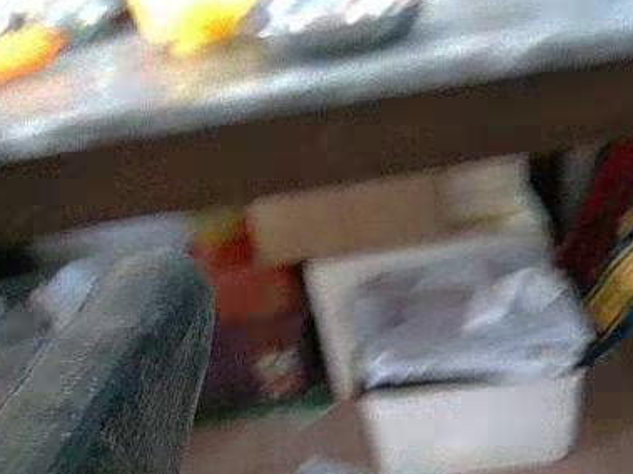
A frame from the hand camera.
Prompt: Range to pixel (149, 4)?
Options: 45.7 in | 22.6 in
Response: 22.6 in

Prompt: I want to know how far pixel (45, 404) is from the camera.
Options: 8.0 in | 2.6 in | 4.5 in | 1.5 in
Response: 2.6 in

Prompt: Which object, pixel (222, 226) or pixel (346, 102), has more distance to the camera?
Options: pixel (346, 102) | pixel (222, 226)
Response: pixel (222, 226)

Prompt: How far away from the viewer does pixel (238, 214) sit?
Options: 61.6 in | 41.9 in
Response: 41.9 in

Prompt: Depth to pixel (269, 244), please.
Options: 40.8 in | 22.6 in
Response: 40.8 in

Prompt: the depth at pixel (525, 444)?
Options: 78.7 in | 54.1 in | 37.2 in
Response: 37.2 in

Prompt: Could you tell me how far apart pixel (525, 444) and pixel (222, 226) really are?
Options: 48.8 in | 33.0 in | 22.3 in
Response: 22.3 in

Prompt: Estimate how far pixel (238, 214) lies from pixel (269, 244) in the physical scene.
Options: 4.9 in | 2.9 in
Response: 2.9 in

